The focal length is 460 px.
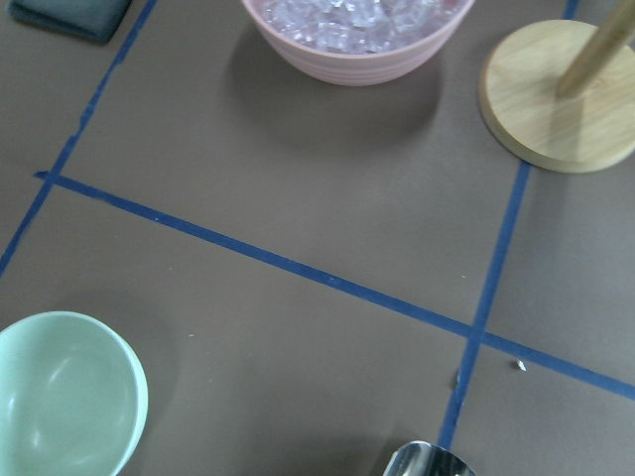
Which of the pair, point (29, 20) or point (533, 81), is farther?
point (29, 20)

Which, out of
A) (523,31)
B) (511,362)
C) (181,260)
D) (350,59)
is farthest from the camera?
(523,31)

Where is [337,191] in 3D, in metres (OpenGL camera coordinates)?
(0.017, 0.039, -0.403)

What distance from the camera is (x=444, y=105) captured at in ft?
1.378

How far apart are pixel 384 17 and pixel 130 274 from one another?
30.6 centimetres

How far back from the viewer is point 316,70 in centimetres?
36.6

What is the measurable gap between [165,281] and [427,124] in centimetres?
26.9

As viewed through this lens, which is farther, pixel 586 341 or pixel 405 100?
pixel 405 100

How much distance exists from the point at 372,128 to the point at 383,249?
0.114 metres

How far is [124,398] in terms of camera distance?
363mm

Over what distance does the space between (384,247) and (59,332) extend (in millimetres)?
266

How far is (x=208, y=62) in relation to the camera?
1.471 feet

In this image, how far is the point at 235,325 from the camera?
0.376m

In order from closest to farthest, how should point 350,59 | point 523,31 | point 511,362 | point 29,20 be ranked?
point 350,59
point 511,362
point 523,31
point 29,20

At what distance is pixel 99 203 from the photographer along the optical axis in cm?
41.4

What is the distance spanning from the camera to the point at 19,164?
1.411 ft

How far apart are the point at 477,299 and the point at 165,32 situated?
1.290 feet

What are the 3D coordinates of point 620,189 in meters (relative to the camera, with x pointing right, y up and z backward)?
(0.256, 0.040, -0.388)

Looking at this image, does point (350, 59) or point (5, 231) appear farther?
point (5, 231)

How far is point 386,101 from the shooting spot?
1.393 feet

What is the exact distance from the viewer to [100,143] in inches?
16.96

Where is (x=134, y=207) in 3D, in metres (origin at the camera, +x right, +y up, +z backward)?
(-0.165, 0.026, -0.411)

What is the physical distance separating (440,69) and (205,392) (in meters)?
0.352
